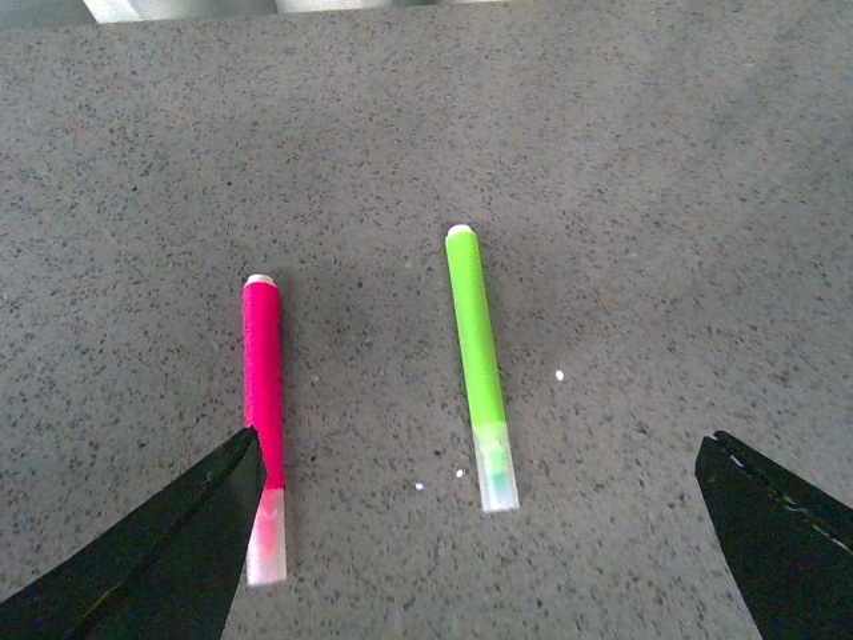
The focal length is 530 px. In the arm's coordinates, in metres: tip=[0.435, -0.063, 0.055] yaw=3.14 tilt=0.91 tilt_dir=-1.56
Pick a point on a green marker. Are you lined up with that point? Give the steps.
Green marker: at (499, 492)
Going straight down, the gripper lands at: (446, 499)
Error right in the image ≈ 0.021 m
Error up in the image ≈ 0.002 m
Image right, in the arm's axes = (cos(yaw), sin(yaw)) = (cos(3.14), sin(3.14)) = (-1.000, 0.002)
Image up, in the arm's axes = (-sin(yaw), cos(yaw)) = (-0.002, -1.000)
Move = error right × image right + error up × image up = 0.021 × (-1.000, 0.002) + 0.002 × (-0.002, -1.000) = (-0.021, -0.002) m
Target = tip + move = (0.435, -0.063) + (-0.021, -0.002) = (0.414, -0.065) m
Length of the move = √((-0.021)² + (-0.002)²) = 0.021 m
Lined up (within 0.02 m)? 0.021 ≥ 0.02, so no
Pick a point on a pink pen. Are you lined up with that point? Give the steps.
Pink pen: at (261, 352)
Going straight down, the gripper lands at: (446, 499)
Error right in the image ≈ -0.081 m
Error up in the image ≈ 0.059 m
Image right, in the arm's axes = (cos(yaw), sin(yaw)) = (cos(3.14), sin(3.14)) = (-1.000, 0.002)
Image up, in the arm's axes = (-sin(yaw), cos(yaw)) = (-0.002, -1.000)
Move = error right × image right + error up × image up = -0.081 × (-1.000, 0.002) + 0.059 × (-0.002, -1.000) = (0.081, -0.059) m
Target = tip + move = (0.435, -0.063) + (0.081, -0.059) = (0.516, -0.122) m
Length of the move = √(0.081² + (-0.059)²) = 0.100 m
Lined up (within 0.02 m)? 0.100 ≥ 0.02, so no
